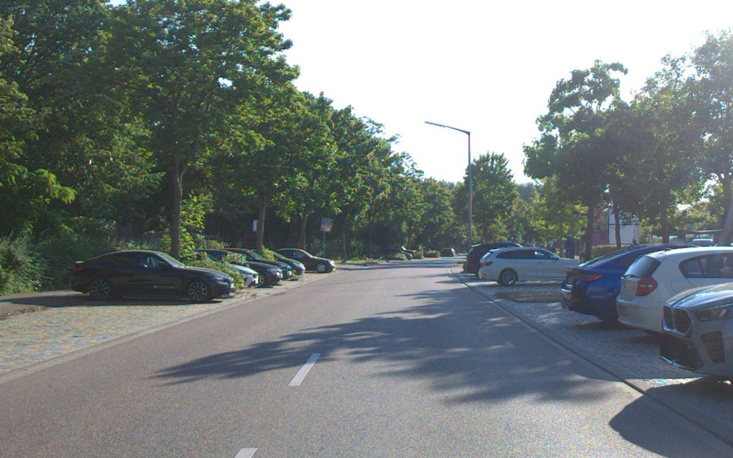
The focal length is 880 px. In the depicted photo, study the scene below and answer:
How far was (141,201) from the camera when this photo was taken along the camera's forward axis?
46063 millimetres

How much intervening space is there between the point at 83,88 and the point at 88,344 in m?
18.3

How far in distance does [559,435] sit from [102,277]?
859 inches

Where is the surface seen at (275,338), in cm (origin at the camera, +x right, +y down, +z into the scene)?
(-157, 182, 1551)

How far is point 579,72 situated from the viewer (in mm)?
25186

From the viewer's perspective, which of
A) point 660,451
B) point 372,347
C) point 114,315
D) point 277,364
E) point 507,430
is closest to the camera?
point 660,451

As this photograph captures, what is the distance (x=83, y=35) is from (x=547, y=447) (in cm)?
3115

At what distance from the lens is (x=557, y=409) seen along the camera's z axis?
27.2 ft

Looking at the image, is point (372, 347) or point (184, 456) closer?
point (184, 456)

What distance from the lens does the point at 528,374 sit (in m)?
10.5

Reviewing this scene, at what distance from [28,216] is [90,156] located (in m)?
3.06

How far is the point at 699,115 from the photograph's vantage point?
86.8 ft

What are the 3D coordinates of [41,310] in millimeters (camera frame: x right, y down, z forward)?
(-8355, 2014, 23428)

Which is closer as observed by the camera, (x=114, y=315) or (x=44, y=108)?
(x=114, y=315)

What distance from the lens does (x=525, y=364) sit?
11.5 meters

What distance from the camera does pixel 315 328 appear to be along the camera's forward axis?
1702 cm

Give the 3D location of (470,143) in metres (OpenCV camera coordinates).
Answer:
(6.39, -4.99, 53.76)

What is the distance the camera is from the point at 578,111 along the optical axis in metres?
25.4

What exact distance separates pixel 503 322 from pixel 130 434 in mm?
11686

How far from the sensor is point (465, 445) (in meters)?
6.80

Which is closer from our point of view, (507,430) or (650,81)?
(507,430)

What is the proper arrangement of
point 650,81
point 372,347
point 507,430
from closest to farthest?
point 507,430 < point 372,347 < point 650,81

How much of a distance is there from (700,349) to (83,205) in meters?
32.5
